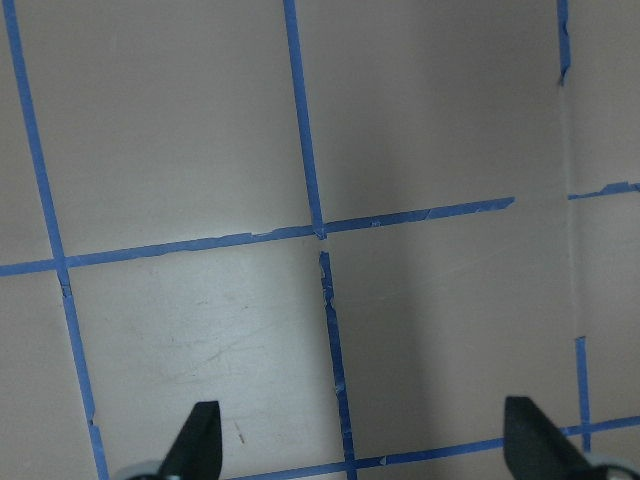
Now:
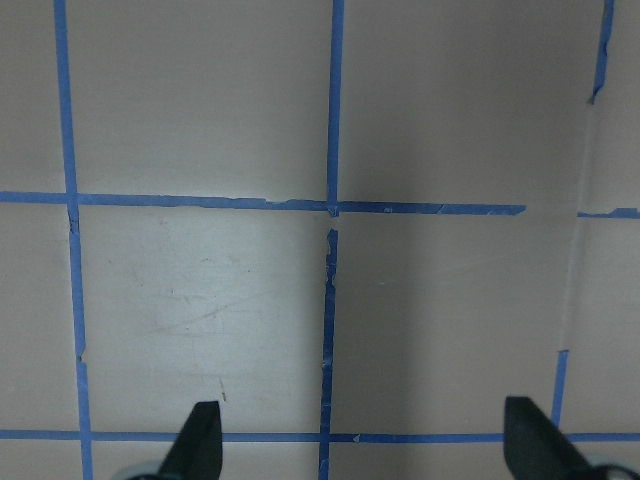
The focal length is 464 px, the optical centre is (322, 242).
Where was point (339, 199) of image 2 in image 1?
[324, 221]
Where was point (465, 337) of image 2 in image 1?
[476, 340]
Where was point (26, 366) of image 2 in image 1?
[39, 438]
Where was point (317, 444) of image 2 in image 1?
[344, 473]
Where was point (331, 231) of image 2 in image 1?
[322, 254]
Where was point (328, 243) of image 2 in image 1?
[321, 266]
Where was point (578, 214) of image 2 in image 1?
[568, 197]
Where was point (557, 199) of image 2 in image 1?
[544, 185]
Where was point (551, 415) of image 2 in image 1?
[578, 406]
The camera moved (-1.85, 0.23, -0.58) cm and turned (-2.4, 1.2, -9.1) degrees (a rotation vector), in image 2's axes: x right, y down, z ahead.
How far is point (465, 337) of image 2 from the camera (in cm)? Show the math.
Same point in image 1: (476, 340)
Lens distortion: small
Without the rotation = (476, 340) rotated by (2.4, -1.2, 9.1) degrees = (448, 341)
Parallax in x = 448 − 465 = -17 px
Pixels from centre = 448 − 322 = 126 px
Depth = (focal length × move right − pixels from centre × move ahead) / parallax = (464 × (-1.85) − 126 × (-0.58)) / (-17) = (-858.4 − (-73.08)) / (-17) = -785.32 / (-17) = 46.2 cm
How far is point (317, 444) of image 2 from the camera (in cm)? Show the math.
Same point in image 1: (344, 473)
Lens distortion: small
Without the rotation = (344, 473) rotated by (2.4, -1.2, 9.1) degrees = (299, 449)
Parallax in x = 299 − 317 = -18 px
Pixels from centre = 299 − 322 = -23 px
Depth = (focal length × move right − pixels from centre × move ahead) / parallax = (464 × (-1.85) − (-23) × (-0.58)) / (-18) = (-858.4 − 13.34) / (-18) = -871.74 / (-18) = 48.4 cm
